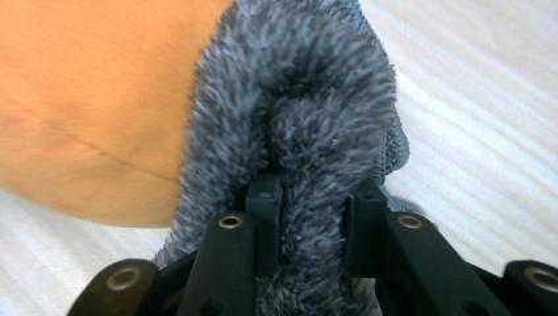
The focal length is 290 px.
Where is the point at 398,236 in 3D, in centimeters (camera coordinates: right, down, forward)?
(2.8, 1.8, 6.5)

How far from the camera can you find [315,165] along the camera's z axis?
0.262 ft

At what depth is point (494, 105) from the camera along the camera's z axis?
0.16 meters

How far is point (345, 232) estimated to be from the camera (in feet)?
0.27

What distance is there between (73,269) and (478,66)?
251mm

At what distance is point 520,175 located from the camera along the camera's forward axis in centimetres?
15.4

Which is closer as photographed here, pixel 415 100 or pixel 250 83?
pixel 250 83

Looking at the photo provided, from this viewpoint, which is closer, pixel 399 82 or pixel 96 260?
pixel 96 260

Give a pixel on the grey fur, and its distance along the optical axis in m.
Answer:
(309, 119), 0.079 m

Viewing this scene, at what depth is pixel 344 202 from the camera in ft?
0.27

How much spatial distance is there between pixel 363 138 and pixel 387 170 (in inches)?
1.88

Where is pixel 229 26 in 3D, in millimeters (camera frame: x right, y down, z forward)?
(-13, -37, 79)

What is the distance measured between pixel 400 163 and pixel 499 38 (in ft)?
0.40

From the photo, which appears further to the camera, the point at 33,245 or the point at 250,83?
the point at 33,245

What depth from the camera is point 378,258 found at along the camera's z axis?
0.245ft

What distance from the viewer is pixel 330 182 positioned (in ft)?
0.26

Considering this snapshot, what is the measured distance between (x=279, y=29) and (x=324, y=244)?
60 mm

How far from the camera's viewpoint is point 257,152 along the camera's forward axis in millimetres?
86
